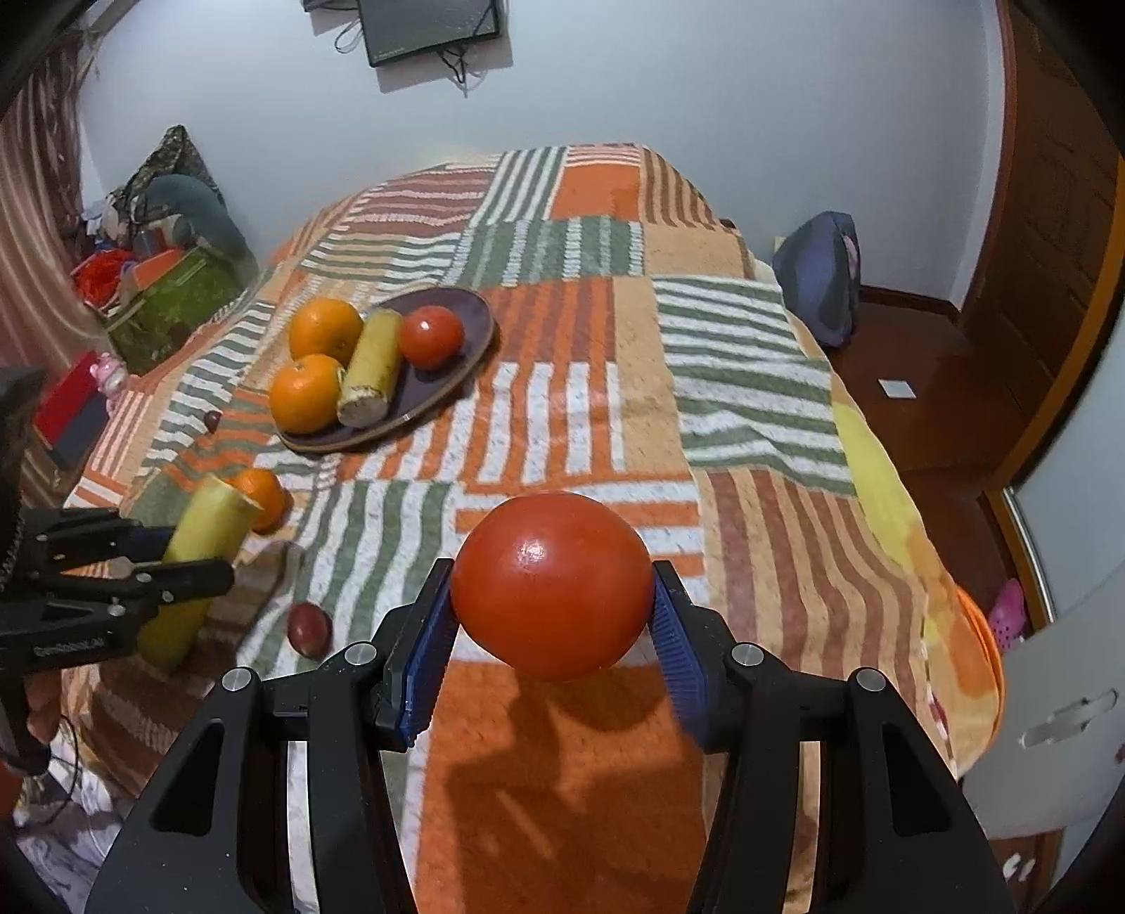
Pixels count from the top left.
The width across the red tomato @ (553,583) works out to 4.7cm.
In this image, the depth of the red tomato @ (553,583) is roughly 9.0cm.
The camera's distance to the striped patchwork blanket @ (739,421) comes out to 24.0cm.
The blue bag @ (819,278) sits 104.7cm from the camera.
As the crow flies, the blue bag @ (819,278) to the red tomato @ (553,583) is 139.2cm.
